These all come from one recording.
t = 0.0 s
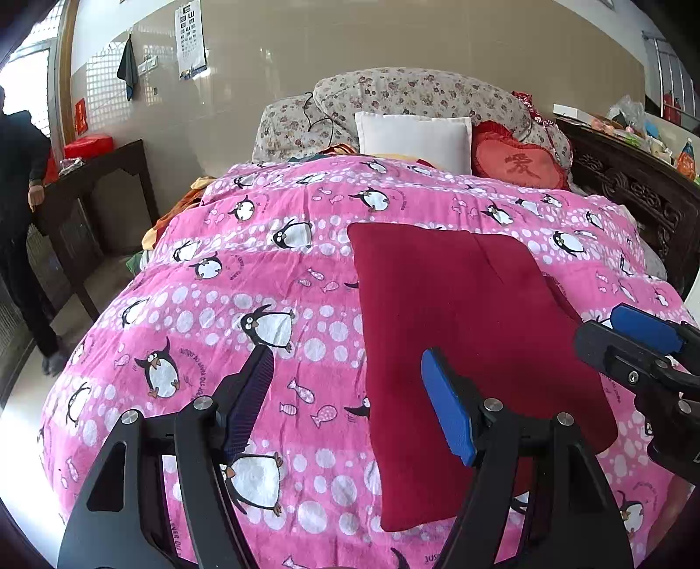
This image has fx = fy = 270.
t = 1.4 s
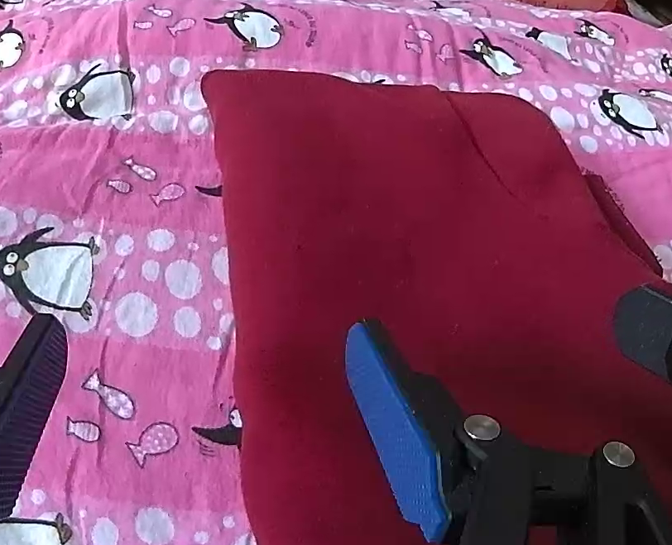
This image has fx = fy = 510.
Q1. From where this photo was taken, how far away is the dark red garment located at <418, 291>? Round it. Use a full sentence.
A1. The depth of the dark red garment located at <418, 291> is 18 cm.

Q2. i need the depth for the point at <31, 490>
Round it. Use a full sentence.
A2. The picture puts the point at <31, 490> at a depth of 15 cm.

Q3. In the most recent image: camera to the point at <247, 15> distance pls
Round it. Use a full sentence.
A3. The point at <247, 15> appears at a camera distance of 32 cm.

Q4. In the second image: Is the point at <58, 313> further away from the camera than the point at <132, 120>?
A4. no

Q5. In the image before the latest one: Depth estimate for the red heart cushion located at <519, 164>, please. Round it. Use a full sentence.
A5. The z-distance from the camera to the red heart cushion located at <519, 164> is 72 cm.

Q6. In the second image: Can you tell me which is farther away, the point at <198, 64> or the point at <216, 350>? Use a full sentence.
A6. For the point at <198, 64> versus the point at <216, 350>, the deeper object is the point at <198, 64>.

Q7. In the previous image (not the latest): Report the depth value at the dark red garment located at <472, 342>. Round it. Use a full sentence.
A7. Along the camera's viewing axis, the dark red garment located at <472, 342> is 16 cm out.

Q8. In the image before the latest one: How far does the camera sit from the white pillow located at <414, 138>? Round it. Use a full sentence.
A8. The depth of the white pillow located at <414, 138> is 75 cm.

